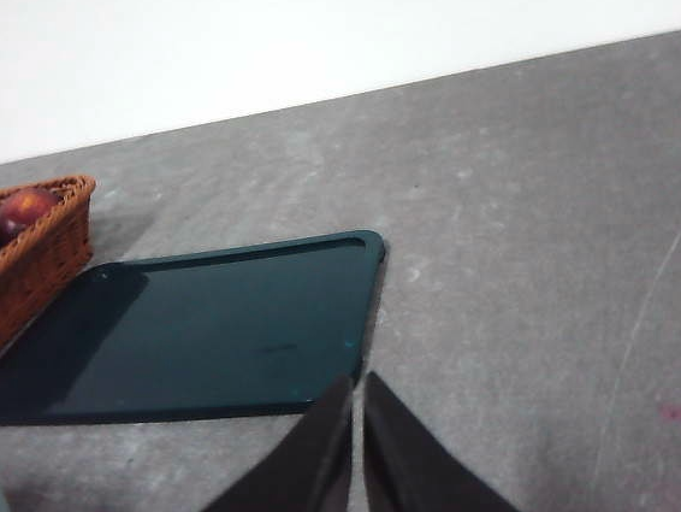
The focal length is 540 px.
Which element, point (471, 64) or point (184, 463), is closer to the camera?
point (184, 463)

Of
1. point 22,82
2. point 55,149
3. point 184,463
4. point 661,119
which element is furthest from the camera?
point 55,149

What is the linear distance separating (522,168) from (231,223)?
0.252 m

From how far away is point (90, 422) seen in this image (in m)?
0.315

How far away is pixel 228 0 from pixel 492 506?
28.10 inches

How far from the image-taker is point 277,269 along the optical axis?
398 millimetres

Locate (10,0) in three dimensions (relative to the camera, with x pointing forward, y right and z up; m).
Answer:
(0.735, -0.439, 0.340)

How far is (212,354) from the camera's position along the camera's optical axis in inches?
13.16

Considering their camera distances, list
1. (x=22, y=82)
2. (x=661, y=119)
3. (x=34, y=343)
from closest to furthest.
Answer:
(x=34, y=343) → (x=661, y=119) → (x=22, y=82)

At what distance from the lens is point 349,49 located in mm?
677

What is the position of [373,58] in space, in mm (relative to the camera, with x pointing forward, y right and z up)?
(676, 41, 245)

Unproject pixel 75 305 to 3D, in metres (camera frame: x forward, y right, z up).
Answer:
(0.432, -0.208, -0.039)

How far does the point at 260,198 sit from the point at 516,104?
0.271 meters

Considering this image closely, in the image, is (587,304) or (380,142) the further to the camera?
(380,142)

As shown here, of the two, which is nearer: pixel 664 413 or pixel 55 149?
pixel 664 413

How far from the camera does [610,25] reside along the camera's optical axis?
0.602 metres

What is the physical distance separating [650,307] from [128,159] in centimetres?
65.1

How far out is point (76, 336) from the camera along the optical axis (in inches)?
15.51

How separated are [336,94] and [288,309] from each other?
436 mm

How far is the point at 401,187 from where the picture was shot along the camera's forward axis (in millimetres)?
458

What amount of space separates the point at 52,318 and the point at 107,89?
1.526 feet

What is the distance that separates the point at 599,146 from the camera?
1.395 ft

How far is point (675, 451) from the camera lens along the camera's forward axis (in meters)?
0.209
